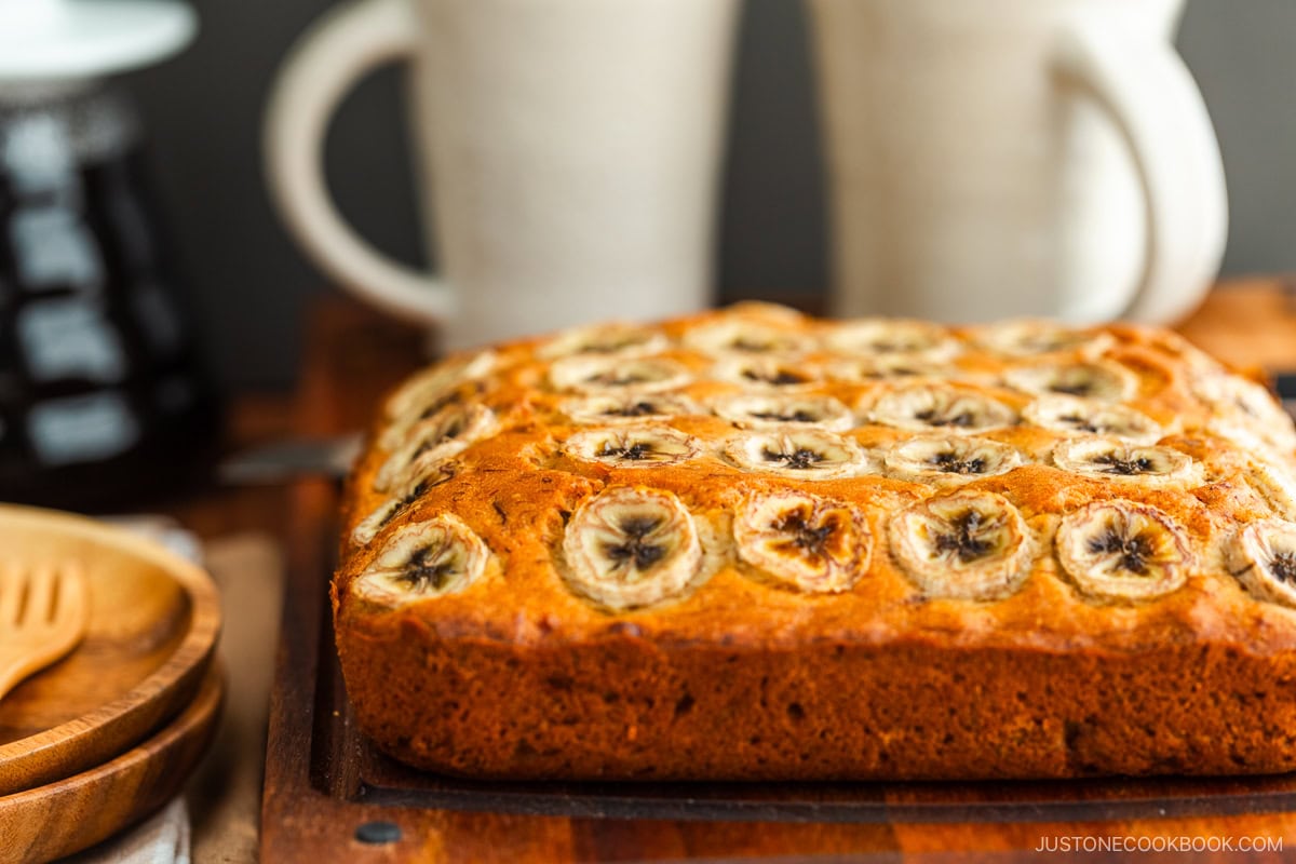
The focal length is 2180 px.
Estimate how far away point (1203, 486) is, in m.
0.417
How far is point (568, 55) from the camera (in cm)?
54.4
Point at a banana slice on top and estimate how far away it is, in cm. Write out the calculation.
Position in the image: (941, 409)
Edge pixels: (874, 406), (1016, 415)
Span in the image = √((1016 − 874)² + (415 − 406)²) = 142 px
Actual span ≈ 3.0 cm
Depth = focal length × actual span / span in the image = 2180 × 3.0 / 142 = 46.1 cm
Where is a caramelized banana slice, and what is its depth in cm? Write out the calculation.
Position in the image: (784, 410)
Edge pixels: (715, 407), (853, 416)
Span in the image = √((853 − 715)² + (416 − 407)²) = 138 px
Actual span ≈ 2.8 cm
Depth = focal length × actual span / span in the image = 2180 × 2.8 / 138 = 44.2 cm
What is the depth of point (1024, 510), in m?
0.409
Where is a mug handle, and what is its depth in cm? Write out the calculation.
Position in the image: (1158, 160)
Edge pixels: (1119, 30), (1199, 302)
Span in the image = √((1199 − 1119)² + (302 − 30)²) = 284 px
Actual span ≈ 6.8 cm
Depth = focal length × actual span / span in the image = 2180 × 6.8 / 284 = 52.2 cm
